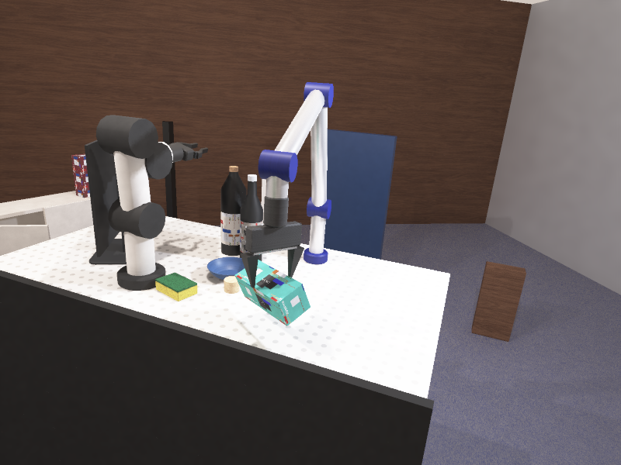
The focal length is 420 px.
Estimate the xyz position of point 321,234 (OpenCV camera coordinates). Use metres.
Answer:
(0.039, 0.007, 1.440)

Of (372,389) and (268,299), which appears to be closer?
(372,389)

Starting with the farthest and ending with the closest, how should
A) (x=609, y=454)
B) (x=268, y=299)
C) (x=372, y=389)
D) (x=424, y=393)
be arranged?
(x=609, y=454)
(x=268, y=299)
(x=424, y=393)
(x=372, y=389)

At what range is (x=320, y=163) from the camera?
1.304 meters

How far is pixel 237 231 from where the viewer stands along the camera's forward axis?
145.8 cm

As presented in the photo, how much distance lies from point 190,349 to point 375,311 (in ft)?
1.841

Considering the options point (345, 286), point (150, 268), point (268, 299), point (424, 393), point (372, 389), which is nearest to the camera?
point (372, 389)

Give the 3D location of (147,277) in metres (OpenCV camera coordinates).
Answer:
(-0.470, 0.129, 1.207)

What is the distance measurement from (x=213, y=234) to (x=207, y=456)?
952 mm

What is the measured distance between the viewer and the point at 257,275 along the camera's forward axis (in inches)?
40.55

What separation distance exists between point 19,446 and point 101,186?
2.438 ft

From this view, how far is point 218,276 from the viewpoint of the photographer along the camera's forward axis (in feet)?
4.149

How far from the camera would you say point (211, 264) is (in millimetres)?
1333

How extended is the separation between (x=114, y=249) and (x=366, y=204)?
69.63 inches

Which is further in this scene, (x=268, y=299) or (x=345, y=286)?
(x=345, y=286)

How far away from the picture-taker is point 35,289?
90.9cm

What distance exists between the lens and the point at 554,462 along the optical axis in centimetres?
185.6

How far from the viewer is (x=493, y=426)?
6.674ft

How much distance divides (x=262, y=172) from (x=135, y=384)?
0.526 metres

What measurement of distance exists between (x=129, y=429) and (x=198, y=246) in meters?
0.731

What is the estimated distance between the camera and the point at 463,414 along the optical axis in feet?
6.892

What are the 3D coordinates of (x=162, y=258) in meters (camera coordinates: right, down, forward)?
(-0.504, 0.089, 1.423)

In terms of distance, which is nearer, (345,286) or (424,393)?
(424,393)
